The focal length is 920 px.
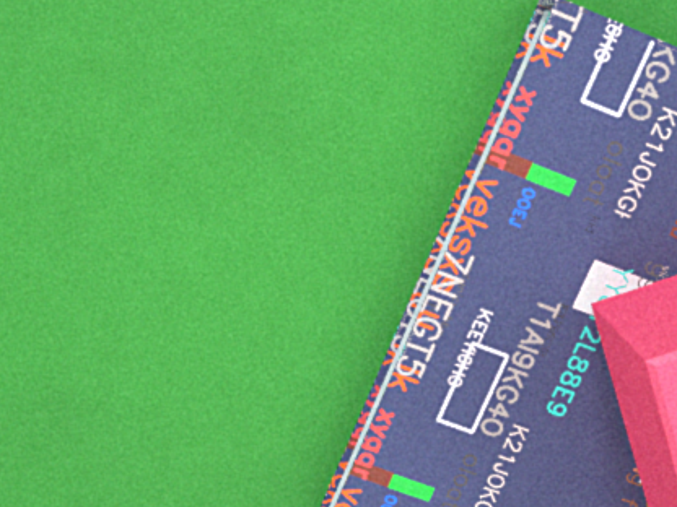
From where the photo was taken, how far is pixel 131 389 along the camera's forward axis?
23.3 centimetres

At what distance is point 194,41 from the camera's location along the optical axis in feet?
0.694

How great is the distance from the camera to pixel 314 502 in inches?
9.60

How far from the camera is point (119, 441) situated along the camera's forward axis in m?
0.237

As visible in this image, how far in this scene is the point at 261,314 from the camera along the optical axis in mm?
230

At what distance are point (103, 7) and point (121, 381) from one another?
0.302ft

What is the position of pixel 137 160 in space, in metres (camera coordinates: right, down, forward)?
(-0.048, -0.022, 0.218)

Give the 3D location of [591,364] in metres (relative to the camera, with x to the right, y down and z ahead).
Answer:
(0.060, 0.027, 0.220)

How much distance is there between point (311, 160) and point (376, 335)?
0.048 metres

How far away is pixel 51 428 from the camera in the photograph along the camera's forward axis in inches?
9.27

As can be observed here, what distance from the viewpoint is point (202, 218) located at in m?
0.223

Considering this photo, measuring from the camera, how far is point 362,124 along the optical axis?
218 mm
